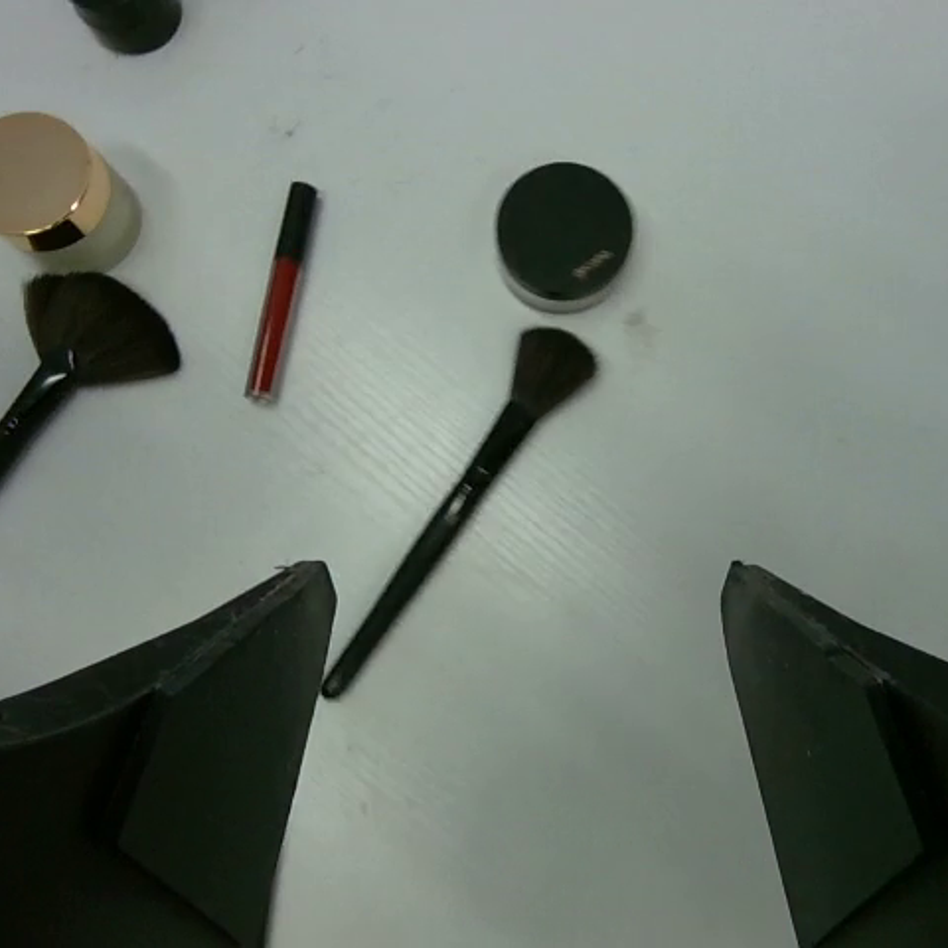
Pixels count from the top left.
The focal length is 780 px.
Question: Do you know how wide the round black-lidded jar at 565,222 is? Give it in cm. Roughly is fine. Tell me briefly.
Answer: The round black-lidded jar at 565,222: about 6 centimeters.

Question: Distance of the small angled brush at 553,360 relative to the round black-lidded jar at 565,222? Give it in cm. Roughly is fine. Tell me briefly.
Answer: Approximately 6 centimeters.

